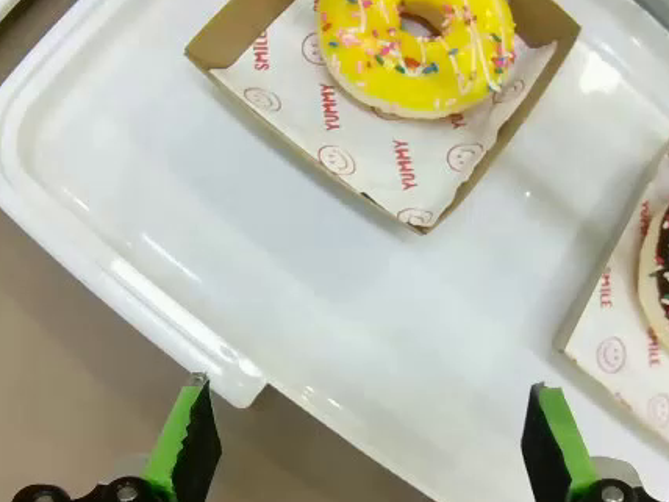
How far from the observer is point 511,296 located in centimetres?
25.4

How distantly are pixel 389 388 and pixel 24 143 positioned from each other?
198mm

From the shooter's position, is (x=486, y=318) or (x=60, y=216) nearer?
(x=60, y=216)

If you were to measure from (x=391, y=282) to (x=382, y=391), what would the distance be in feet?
0.158

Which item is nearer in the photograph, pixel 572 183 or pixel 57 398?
pixel 57 398

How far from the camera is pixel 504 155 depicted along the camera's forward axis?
26.3 centimetres

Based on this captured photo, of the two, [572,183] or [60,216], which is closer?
[60,216]

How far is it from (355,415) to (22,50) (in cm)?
24.4

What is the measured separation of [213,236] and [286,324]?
0.050 meters

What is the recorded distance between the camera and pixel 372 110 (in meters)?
0.253

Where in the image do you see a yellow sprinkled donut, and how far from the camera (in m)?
(418, 25), 0.258 m

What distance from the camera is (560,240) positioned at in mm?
260

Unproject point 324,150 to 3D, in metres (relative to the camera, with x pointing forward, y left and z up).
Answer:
(0.248, 0.005, 0.044)

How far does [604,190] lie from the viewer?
10.50 inches

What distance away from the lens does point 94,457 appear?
0.758ft

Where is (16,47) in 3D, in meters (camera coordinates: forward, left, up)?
(0.252, 0.167, 0.105)

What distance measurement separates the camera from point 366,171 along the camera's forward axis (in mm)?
247

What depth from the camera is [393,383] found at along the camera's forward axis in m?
0.243
